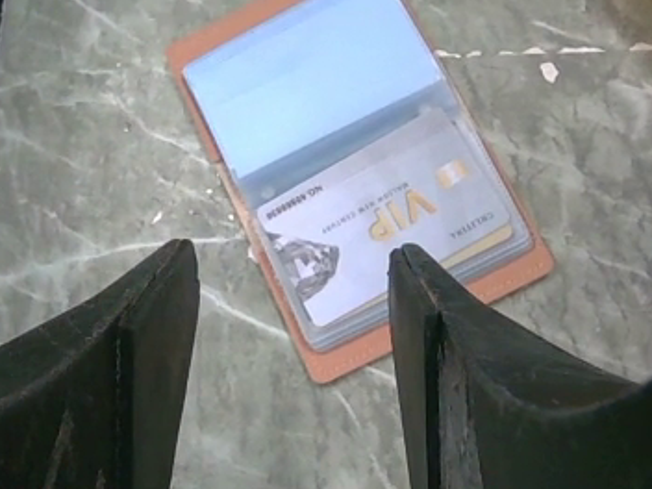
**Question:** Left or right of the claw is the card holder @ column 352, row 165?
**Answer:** right

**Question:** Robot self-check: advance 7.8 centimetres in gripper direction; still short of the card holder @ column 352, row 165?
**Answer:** yes

